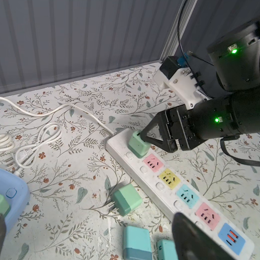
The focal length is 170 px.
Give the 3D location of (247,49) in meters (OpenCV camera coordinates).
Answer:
(0.122, -0.082, 0.218)

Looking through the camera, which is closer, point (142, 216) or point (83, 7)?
point (142, 216)

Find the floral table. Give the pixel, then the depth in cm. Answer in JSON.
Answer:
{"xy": [82, 107], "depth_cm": 49.3}

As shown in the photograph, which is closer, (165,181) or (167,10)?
(165,181)

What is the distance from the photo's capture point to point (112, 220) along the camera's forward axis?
1.052 feet

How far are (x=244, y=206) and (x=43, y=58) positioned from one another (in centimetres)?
63.0

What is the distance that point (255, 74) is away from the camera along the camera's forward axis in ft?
0.741

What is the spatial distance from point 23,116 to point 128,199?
1.100 ft

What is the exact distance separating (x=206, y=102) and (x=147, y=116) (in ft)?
0.841

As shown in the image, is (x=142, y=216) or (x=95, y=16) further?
(x=95, y=16)

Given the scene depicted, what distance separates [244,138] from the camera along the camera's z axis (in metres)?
0.584

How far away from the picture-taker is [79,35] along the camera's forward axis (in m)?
0.518

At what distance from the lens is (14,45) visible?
40.7 cm

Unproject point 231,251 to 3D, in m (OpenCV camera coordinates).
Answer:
(0.159, 0.186, 0.328)

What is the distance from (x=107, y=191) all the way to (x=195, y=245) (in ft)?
0.946

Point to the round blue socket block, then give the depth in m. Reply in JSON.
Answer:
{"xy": [20, 202], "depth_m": 0.257}

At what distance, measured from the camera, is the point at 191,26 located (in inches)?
29.74

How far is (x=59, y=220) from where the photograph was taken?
11.36 inches

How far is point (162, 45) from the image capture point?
31.79 inches
